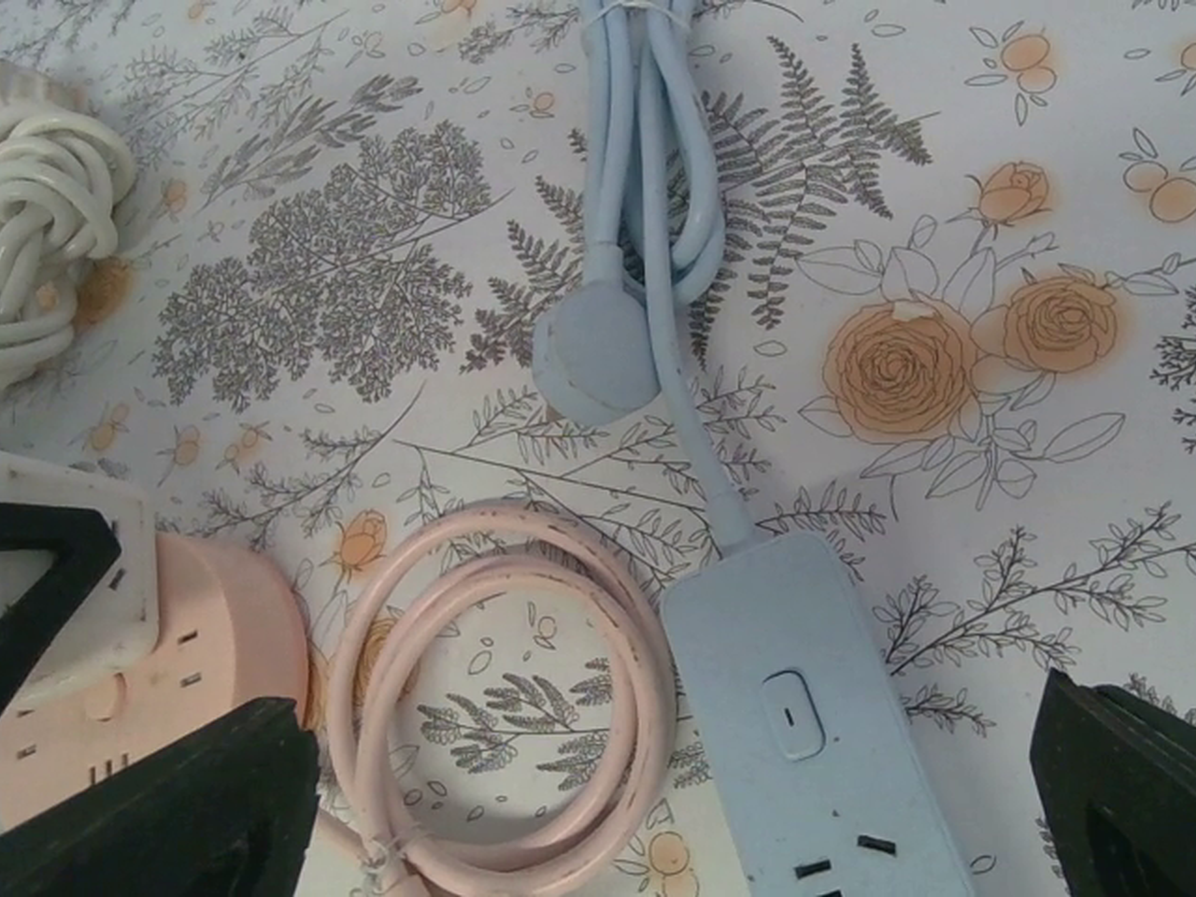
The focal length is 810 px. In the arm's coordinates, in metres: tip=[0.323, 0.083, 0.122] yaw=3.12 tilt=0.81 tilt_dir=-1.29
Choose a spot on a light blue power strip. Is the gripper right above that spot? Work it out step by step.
Light blue power strip: at (813, 729)
Where the gripper would land: (813, 734)
Gap right in the image ~ 0.000 m
Gap up in the image ~ 0.001 m
Image right, in the arm's axes = (cos(yaw), sin(yaw)) = (cos(3.12), sin(3.12)) = (-1.000, 0.022)
Image up, in the arm's axes = (-sin(yaw), cos(yaw)) = (-0.022, -1.000)
Move = gap right * image right + gap up * image up = 0.000 * (-1.000, 0.022) + 0.001 * (-0.022, -1.000) = (0.000, -0.001) m
New position = tip + move = (0.323, 0.083) + (0.000, -0.001) = (0.323, 0.082) m
Distance to move = sqrt(0.000**2 + (-0.001)**2) = 0.001 m
Lined up (within 0.02 m)? 0.001 < 0.02, so yes
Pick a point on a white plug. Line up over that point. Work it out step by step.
White plug: at (88, 610)
Where the gripper would land: (813, 734)
Gap right in the image ~ -0.190 m
Gap up in the image ~ 0.030 m
Image right, in the arm's axes = (cos(yaw), sin(yaw)) = (cos(3.12), sin(3.12)) = (-1.000, 0.022)
Image up, in the arm's axes = (-sin(yaw), cos(yaw)) = (-0.022, -1.000)
Move = gap right * image right + gap up * image up = -0.190 * (-1.000, 0.022) + 0.030 * (-0.022, -1.000) = (0.189, -0.034) m
New position = tip + move = (0.323, 0.083) + (0.189, -0.034) = (0.512, 0.049) m
Distance to move = sqrt(0.189**2 + (-0.034)**2) = 0.192 m
Already lined up (within 0.02 m)? 0.192 >= 0.02, so no
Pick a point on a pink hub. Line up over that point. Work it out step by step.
Pink hub: at (178, 683)
Where the gripper would land: (813, 734)
Gap right in the image ~ -0.182 m
Gap up in the image ~ 0.012 m
Image right, in the arm's axes = (cos(yaw), sin(yaw)) = (cos(3.12), sin(3.12)) = (-1.000, 0.022)
Image up, in the arm's axes = (-sin(yaw), cos(yaw)) = (-0.022, -1.000)
Move = gap right * image right + gap up * image up = -0.182 * (-1.000, 0.022) + 0.012 * (-0.022, -1.000) = (0.182, -0.016) m
New position = tip + move = (0.323, 0.083) + (0.182, -0.016) = (0.505, 0.067) m
Distance to move = sqrt(0.182**2 + (-0.016)**2) = 0.183 m
Already lined up (within 0.02 m)? 0.183 >= 0.02, so no
